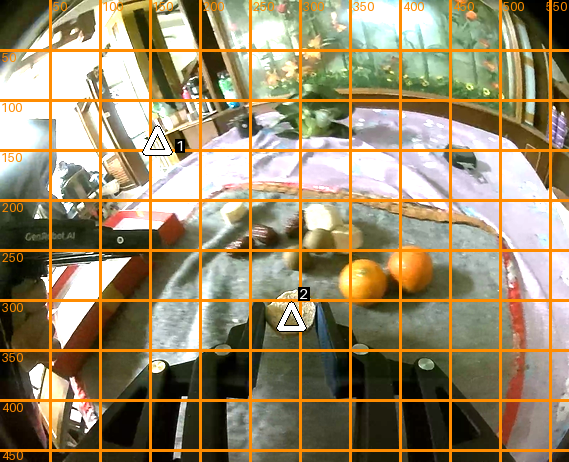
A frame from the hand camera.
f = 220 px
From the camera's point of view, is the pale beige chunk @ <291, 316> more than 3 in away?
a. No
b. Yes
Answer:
b. Yes
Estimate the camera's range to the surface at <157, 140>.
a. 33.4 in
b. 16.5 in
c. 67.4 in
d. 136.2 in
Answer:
c. 67.4 in
